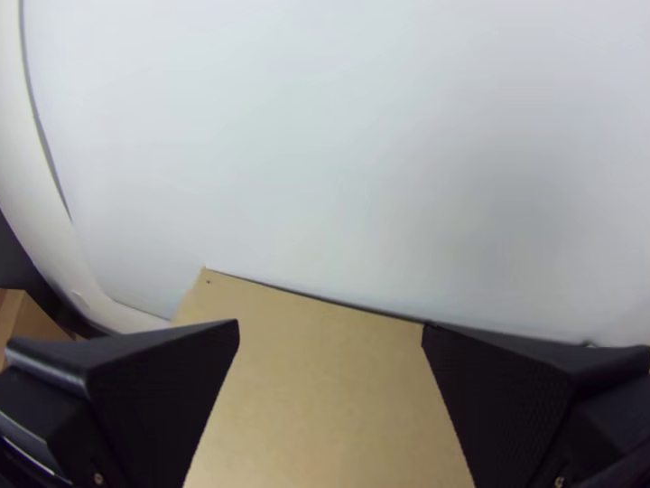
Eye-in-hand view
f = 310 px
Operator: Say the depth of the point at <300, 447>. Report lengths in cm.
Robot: ~39.3 centimetres
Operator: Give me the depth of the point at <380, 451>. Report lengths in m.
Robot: ~0.403 metres
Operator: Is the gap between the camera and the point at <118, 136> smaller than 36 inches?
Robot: yes
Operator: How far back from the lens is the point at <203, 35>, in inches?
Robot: ~11.6 inches
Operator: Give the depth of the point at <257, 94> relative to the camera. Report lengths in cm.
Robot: ~34.7 centimetres
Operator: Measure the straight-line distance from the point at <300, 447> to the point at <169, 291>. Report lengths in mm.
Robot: ~508 millimetres
